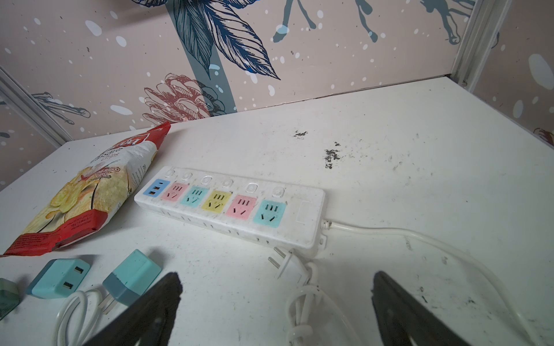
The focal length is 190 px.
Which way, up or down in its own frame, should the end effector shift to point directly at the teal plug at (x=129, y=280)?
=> down
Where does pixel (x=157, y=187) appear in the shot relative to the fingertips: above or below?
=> above
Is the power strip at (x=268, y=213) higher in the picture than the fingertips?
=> yes
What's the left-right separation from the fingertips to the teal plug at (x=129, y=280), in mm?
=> 165 mm left
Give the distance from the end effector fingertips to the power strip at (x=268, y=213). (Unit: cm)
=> approx. 14.8 cm
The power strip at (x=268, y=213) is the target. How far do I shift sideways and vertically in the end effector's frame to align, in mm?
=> 7 mm left / 67 mm down
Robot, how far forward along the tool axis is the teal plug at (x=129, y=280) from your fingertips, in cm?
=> approx. 8.5 cm
